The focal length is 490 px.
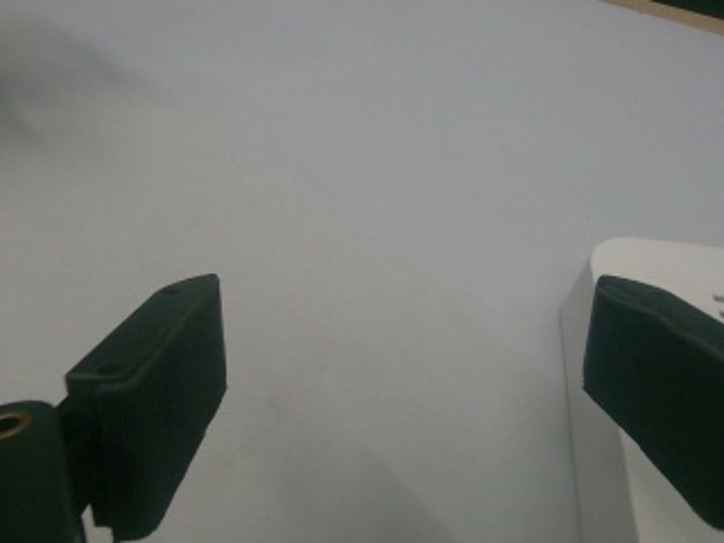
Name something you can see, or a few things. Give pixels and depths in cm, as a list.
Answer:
- strip (670,265): 15.7 cm

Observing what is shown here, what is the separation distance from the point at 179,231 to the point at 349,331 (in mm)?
92

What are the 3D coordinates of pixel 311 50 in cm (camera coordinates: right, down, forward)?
(-3.7, -15.7, 34.8)

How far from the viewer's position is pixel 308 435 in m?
0.15

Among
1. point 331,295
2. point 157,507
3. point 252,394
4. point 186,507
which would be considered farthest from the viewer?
point 331,295

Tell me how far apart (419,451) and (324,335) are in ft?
0.17

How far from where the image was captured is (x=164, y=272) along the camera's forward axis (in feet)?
0.65

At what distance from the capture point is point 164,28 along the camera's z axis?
1.227ft

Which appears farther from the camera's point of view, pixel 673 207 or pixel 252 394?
pixel 673 207

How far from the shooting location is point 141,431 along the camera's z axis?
0.207 feet

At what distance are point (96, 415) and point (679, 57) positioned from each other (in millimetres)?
418

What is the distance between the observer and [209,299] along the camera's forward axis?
87 mm

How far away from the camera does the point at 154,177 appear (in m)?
0.24

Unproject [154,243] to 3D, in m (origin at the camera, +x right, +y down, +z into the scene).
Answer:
(-0.089, -0.012, 0.208)

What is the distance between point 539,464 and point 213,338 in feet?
0.35

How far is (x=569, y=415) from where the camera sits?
0.512 ft

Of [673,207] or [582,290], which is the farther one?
[673,207]

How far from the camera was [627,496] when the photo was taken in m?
0.11
